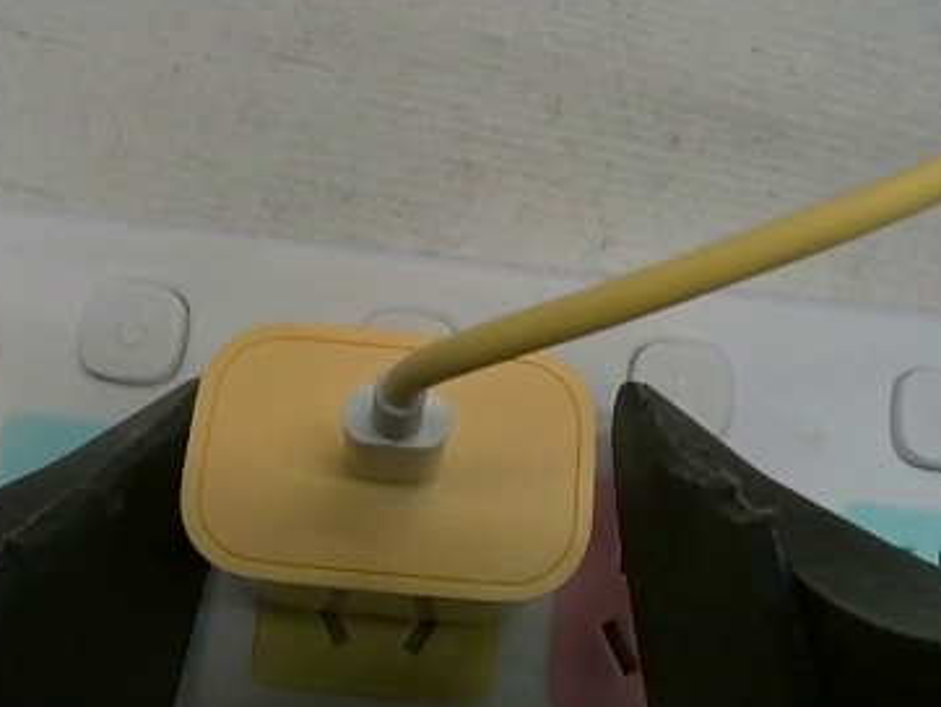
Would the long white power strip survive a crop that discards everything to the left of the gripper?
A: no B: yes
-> B
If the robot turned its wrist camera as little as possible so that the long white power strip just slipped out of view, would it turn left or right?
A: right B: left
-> B
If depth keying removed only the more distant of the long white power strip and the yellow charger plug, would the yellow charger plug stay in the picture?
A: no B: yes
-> B
